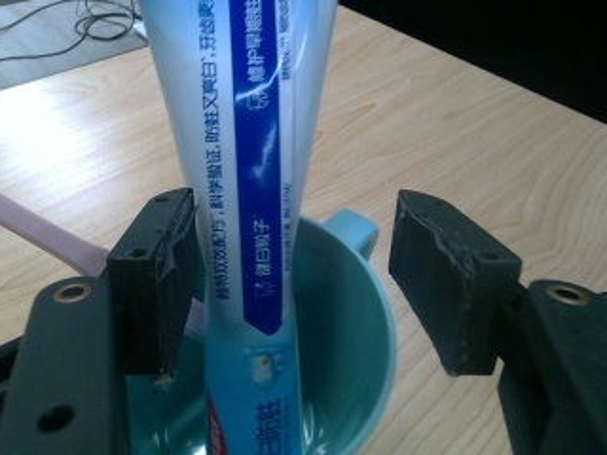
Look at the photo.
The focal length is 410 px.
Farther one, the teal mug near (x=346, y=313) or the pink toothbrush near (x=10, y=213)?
The farther one is the teal mug.
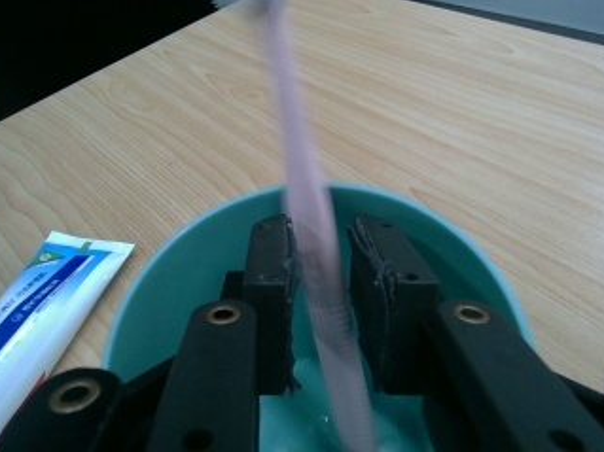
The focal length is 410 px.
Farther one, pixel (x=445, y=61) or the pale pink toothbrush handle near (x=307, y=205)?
The farther one is pixel (x=445, y=61).
